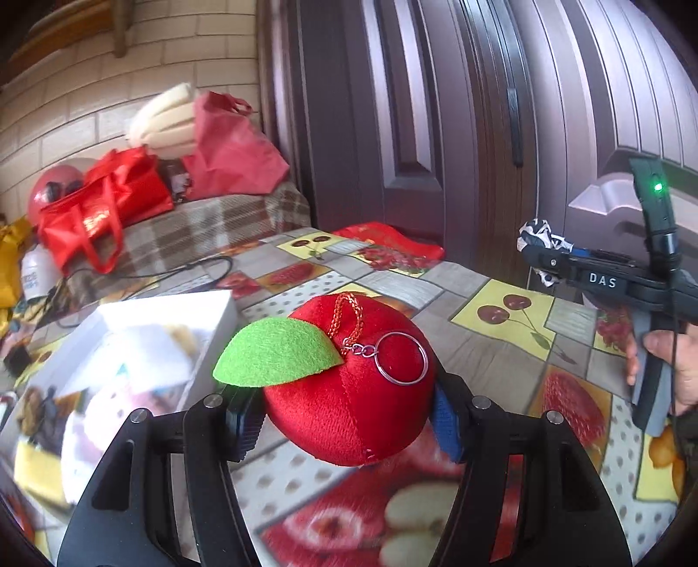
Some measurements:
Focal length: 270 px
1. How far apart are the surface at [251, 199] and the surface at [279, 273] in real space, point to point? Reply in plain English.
The actual distance between the surface at [251, 199] and the surface at [279, 273] is close to 0.327 metres.
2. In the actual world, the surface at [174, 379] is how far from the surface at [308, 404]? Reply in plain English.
The actual distance between the surface at [174, 379] and the surface at [308, 404] is close to 0.166 metres.
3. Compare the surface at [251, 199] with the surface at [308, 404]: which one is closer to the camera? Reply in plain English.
Checking the surface at [251, 199] against the surface at [308, 404], the one with less depth is the surface at [308, 404].
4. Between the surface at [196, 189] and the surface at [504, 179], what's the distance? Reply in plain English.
The distance from the surface at [196, 189] to the surface at [504, 179] is 0.740 metres.
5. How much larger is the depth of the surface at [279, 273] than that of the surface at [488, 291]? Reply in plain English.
From the viewpoint, the surface at [279, 273] is farther than the surface at [488, 291] by approximately 0.119 metres.
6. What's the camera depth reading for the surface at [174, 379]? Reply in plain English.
The surface at [174, 379] lies at roughly 0.175 metres from the camera.
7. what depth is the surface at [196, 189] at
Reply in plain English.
From the lens, the surface at [196, 189] is about 0.633 metres away.
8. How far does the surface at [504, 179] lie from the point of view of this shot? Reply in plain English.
The distance from the camera to the surface at [504, 179] is 0.380 metres.
